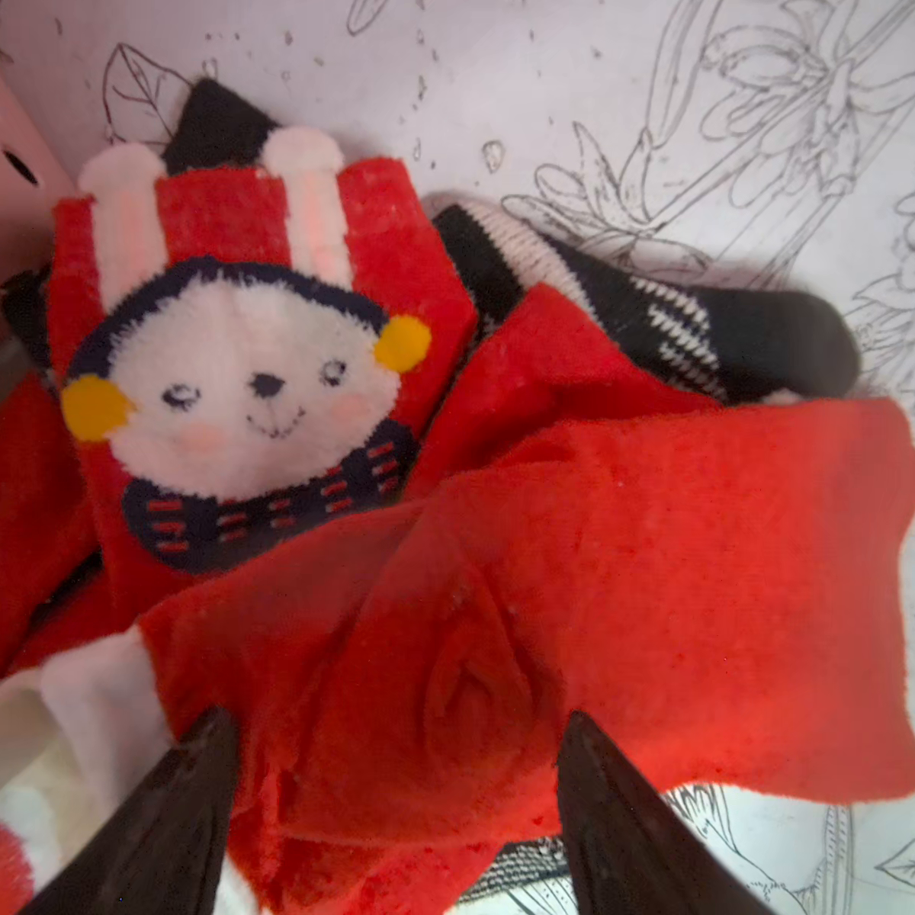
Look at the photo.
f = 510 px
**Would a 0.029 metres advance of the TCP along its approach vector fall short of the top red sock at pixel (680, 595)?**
no

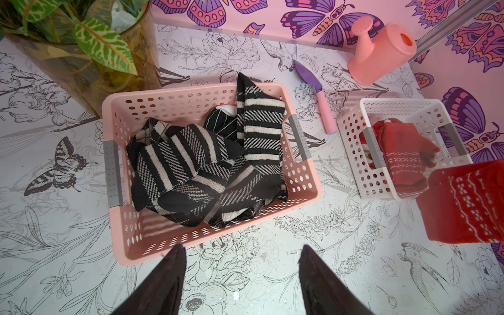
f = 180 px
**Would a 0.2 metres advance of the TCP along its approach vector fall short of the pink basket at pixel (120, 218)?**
no

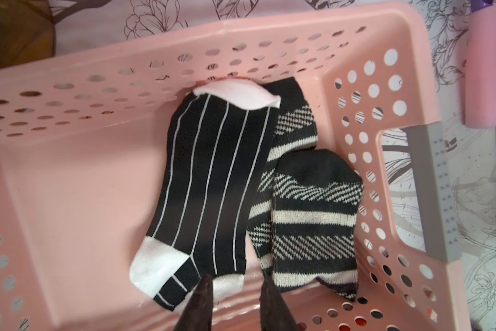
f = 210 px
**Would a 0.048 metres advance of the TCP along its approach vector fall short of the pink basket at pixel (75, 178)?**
yes

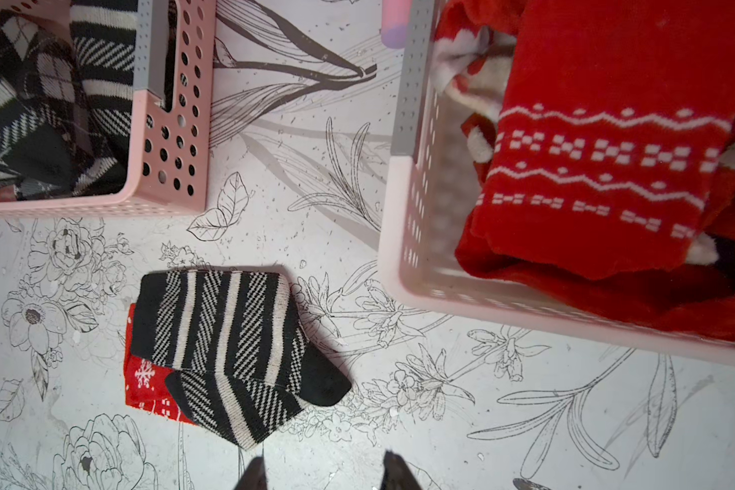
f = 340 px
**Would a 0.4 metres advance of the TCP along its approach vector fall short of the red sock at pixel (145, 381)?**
no

